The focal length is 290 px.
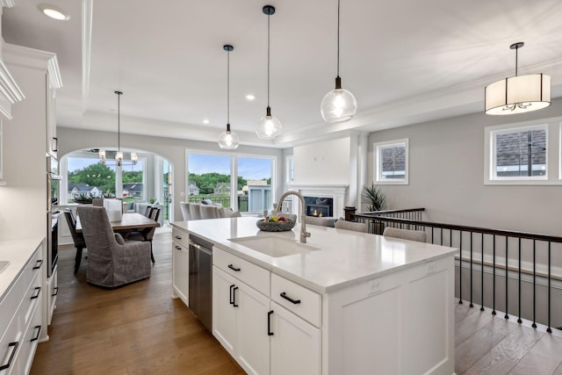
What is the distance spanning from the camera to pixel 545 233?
4242 millimetres

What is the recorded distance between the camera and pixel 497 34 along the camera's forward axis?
9.53 ft

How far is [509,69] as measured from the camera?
3797 millimetres

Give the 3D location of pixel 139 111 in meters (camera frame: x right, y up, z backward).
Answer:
(-2.92, 1.57, -5.90)

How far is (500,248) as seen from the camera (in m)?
4.68

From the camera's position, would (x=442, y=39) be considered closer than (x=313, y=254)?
No

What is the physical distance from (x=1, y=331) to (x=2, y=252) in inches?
38.8

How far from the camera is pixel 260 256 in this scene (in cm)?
183

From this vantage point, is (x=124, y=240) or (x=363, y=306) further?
(x=124, y=240)

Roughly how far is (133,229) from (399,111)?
5.05 meters

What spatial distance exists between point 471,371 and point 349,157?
5047 millimetres

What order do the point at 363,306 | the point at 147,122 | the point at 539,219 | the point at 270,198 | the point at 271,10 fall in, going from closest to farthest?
1. the point at 363,306
2. the point at 271,10
3. the point at 539,219
4. the point at 147,122
5. the point at 270,198

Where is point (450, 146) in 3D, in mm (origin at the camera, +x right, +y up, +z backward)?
(3146, 768, -5340)

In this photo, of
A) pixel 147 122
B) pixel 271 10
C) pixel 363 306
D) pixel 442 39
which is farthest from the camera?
pixel 147 122

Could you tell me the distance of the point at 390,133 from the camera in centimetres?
642

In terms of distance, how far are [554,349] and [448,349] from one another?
117cm

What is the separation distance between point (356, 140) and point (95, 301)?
228 inches

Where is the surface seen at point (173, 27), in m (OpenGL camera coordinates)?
(-1.04, 1.55, -2.78)

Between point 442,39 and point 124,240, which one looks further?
point 124,240

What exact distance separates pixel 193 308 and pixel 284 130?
19.7 feet

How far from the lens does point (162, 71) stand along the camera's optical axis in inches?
152

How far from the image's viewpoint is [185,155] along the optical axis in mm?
7723

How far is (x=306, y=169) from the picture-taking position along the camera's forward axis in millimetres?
8047
